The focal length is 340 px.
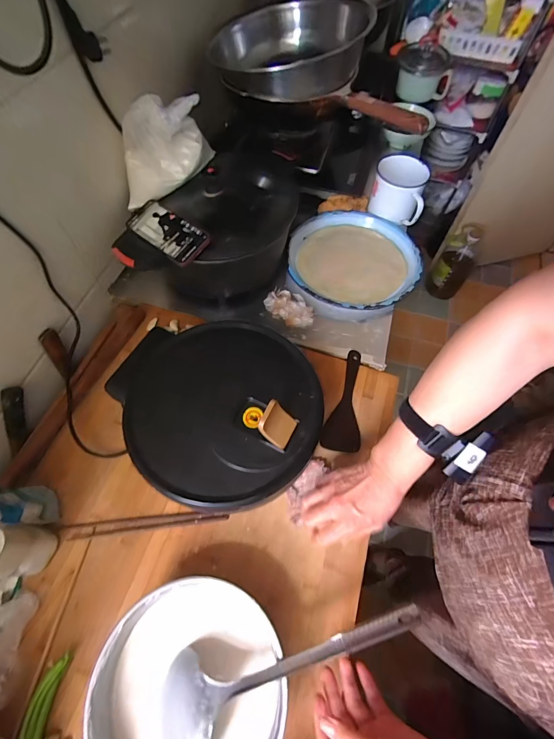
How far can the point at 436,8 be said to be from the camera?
1.015 meters

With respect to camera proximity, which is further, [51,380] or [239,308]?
[239,308]

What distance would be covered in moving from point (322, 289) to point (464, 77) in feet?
3.302

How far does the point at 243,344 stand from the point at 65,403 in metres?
0.349

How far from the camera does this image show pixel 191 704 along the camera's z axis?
0.378 meters

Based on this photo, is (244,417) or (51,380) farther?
(51,380)

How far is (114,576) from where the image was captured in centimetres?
51.3

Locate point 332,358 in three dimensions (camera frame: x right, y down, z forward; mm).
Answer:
(112, -22, 687)

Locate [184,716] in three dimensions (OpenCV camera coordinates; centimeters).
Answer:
(-10.2, 38.0, 37.4)

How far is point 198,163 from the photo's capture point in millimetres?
666

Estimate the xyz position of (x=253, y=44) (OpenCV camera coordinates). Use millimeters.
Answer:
(-56, -772, 810)

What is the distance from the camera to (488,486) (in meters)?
0.362

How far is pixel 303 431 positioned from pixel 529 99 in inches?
50.17

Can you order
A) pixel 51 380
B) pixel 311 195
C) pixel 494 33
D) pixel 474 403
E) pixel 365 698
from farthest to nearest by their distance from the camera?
1. pixel 494 33
2. pixel 311 195
3. pixel 51 380
4. pixel 365 698
5. pixel 474 403

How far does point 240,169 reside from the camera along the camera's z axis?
2.405 ft

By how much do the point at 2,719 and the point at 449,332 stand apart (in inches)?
67.61

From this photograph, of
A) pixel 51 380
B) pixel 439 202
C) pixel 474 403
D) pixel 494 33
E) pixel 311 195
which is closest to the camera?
pixel 474 403

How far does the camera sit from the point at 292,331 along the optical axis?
71.5 cm

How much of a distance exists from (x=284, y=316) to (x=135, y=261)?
30.4cm

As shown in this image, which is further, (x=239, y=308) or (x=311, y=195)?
(x=311, y=195)

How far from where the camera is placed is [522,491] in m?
0.322

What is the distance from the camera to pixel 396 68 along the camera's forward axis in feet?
3.308

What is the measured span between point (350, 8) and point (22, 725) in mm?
1323
